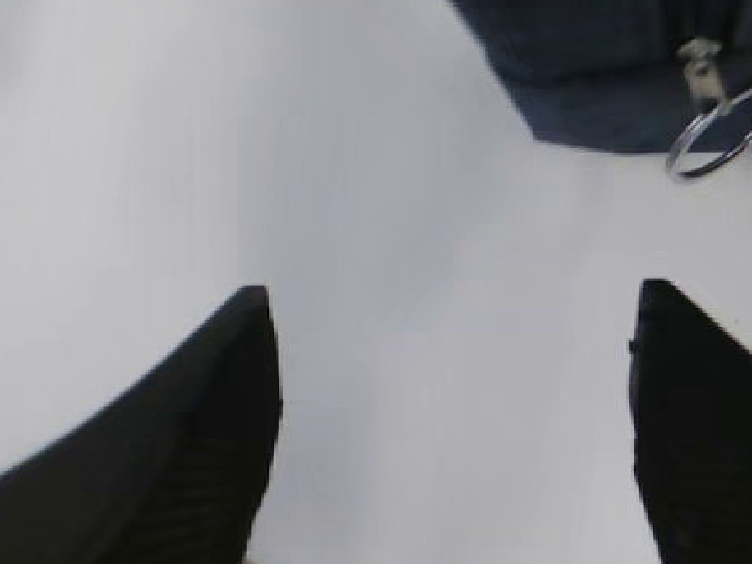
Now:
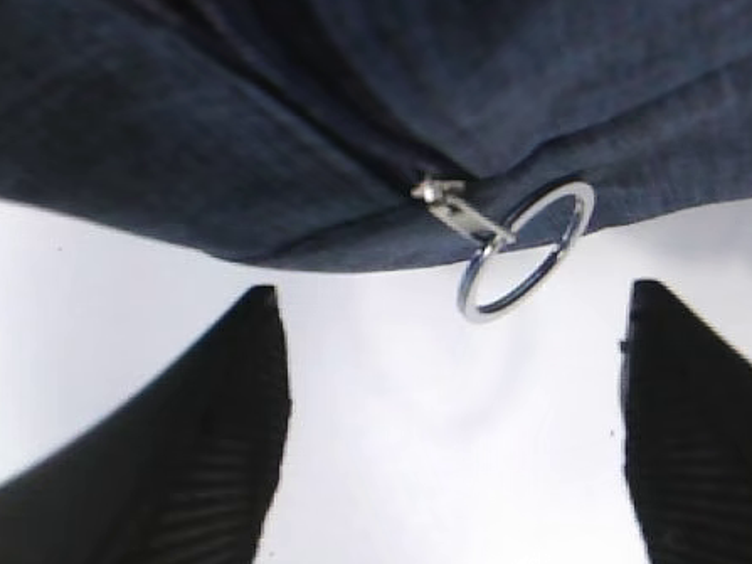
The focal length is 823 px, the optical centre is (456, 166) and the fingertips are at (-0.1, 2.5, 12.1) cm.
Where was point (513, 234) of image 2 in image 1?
[729, 108]
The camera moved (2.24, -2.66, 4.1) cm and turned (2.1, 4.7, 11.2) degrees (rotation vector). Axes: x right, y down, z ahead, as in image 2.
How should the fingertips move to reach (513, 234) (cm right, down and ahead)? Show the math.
Match in image 1: (729, 108)
Lens distortion: small
Without the rotation = (729, 108) rotated by (-2.1, -4.7, -11.2) degrees = (643, 95)
Shift in y = 95 - 234 = -139 px
Pixels from centre = 95 - 166 = -71 px
Depth = (focal length × move down - pixels from centre × move ahead) / shift = (823 × (-2.66) - (-71) × 4.1) / (-139) = (-2189.18 - (-291.1)) / (-139) = -1898.08 / (-139) = 13.7 cm
Right of the camera = (x - centre x) × depth / focal length = (513 - 456) × 13.7 / 823 = 0.9 cm
Down from the camera = (y - centre y) × depth / focal length = (234 - 166) × 13.7 / 823 = 1.1 cm
From the fingertips = (right, down, depth) - fingertips = (0.9, 1.1, 13.7) - (-0.1, 2.5, 12.1) = (1.0, -1.4, 1.6) cm
If I closed now, would that point be between the fingertips? no
